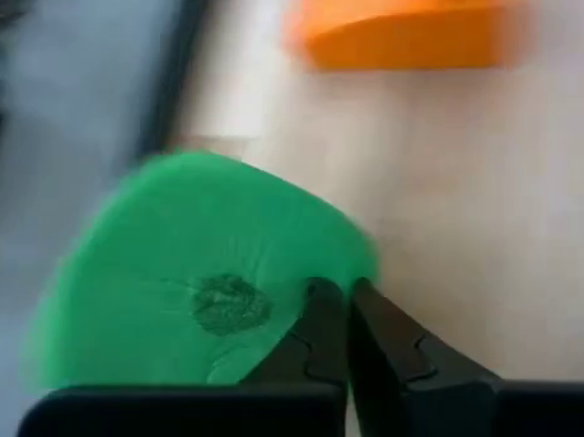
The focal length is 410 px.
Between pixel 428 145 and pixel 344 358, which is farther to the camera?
pixel 428 145

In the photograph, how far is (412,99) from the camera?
15.7 centimetres

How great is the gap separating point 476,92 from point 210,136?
0.388 feet

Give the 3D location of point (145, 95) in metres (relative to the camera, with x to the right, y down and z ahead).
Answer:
(-0.079, -0.066, 0.225)

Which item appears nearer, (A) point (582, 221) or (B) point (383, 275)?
(A) point (582, 221)

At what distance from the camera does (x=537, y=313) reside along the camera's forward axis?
12.4cm

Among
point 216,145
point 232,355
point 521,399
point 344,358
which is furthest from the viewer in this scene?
point 216,145

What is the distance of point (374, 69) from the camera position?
0.166 metres

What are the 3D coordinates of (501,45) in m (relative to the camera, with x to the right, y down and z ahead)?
(0.072, -0.059, 0.138)

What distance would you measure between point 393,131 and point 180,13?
14.2cm

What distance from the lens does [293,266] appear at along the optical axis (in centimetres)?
10.9

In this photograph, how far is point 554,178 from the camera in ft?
0.424

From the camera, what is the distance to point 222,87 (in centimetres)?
20.3

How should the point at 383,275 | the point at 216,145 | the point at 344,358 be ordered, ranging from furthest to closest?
the point at 216,145, the point at 383,275, the point at 344,358

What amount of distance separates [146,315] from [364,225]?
0.085 meters

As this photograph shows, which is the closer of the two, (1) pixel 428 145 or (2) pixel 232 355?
(2) pixel 232 355

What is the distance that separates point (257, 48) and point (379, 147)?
0.083 metres

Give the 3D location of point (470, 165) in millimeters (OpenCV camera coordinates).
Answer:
(63, -18, 142)

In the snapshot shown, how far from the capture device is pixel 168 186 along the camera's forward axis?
0.107m

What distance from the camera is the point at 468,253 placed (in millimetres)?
137

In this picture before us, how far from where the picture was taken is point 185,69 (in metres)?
0.216

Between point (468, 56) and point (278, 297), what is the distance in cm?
10.9

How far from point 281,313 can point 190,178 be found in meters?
0.042
